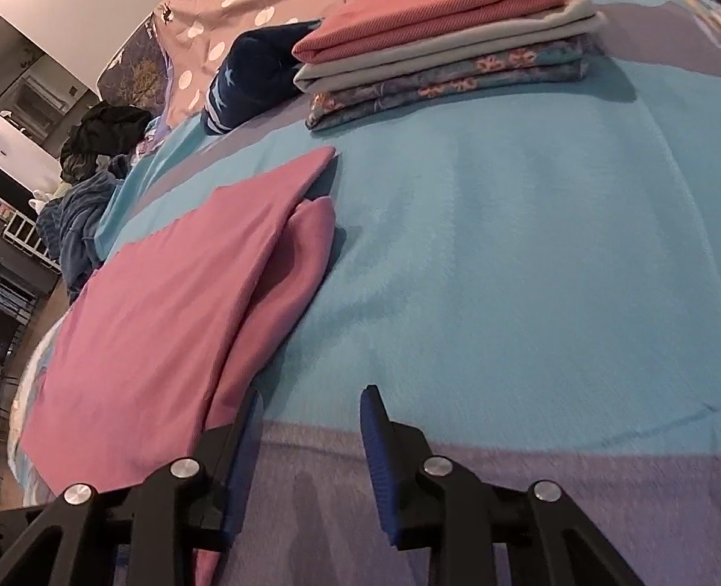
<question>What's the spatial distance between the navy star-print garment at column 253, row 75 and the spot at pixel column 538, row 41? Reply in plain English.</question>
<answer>Between the navy star-print garment at column 253, row 75 and the spot at pixel column 538, row 41, the distance is 11.3 inches.</answer>
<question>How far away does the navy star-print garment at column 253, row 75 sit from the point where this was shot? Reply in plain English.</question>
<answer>Relative to the camera, the navy star-print garment at column 253, row 75 sits at a depth of 13.1 inches.</answer>
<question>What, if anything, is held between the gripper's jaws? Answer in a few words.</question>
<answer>Nothing; the jaws are open.</answer>
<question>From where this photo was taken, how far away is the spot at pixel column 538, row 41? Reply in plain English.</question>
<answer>In camera coordinates, the spot at pixel column 538, row 41 has a depth of 6.6 inches.</answer>
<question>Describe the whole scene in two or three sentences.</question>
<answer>A camera looks past two dark gripper jaws at a surface covered with blue and purple striped fabric. A pink cloth lies partly folded on the left, and a neat stack of folded fabrics sits near the top, beside a navy item with a star print. More dark clothing is heaped in the background at the left, with a floor visible beyond.</answer>
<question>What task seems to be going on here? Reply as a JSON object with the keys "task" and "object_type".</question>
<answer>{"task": "folding and stacking", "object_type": "clothes or cloths"}</answer>
